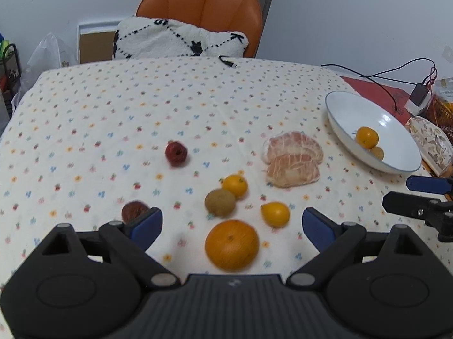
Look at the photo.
If the peeled pomelo segment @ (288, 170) and the small yellow-brown round fruit @ (219, 202) traded places, would the small yellow-brown round fruit @ (219, 202) then be on the left or right of the peeled pomelo segment in the photo?
A. left
B. right
Answer:
B.
Suppose the small yellow-brown round fruit @ (219, 202) is centered in the frame; which way should the camera turn to center the peeled pomelo segment instead, right or left?
A. left
B. right
Answer:
B.
